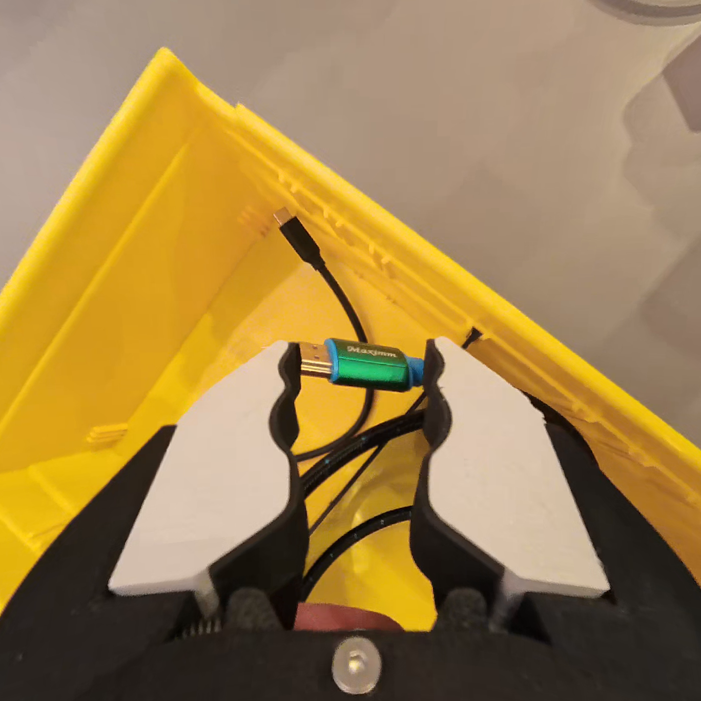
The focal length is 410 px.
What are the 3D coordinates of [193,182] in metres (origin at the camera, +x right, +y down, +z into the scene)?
(-0.068, -0.073, 0.188)

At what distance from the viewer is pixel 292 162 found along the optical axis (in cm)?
14.2

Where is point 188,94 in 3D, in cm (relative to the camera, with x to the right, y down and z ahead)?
(-5.9, -9.3, 15.9)

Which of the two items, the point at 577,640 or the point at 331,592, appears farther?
the point at 331,592

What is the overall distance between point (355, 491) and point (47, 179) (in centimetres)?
28.6

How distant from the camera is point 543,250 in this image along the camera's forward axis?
0.219 meters

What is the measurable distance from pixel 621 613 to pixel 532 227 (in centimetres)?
20.3

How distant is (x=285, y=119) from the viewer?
25.3cm

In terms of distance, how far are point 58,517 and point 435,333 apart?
0.692ft

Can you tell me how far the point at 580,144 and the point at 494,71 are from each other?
6.0 centimetres

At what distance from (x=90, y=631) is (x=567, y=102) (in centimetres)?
27.6

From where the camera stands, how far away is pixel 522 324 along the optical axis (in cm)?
12.2

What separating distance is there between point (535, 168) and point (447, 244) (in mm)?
58

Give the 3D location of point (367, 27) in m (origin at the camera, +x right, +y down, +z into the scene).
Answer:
(0.010, -0.179, 0.244)

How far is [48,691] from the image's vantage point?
0.048m

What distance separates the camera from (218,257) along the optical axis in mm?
231

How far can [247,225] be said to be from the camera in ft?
0.760

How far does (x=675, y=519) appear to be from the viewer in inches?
6.52

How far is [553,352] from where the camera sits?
0.120 m
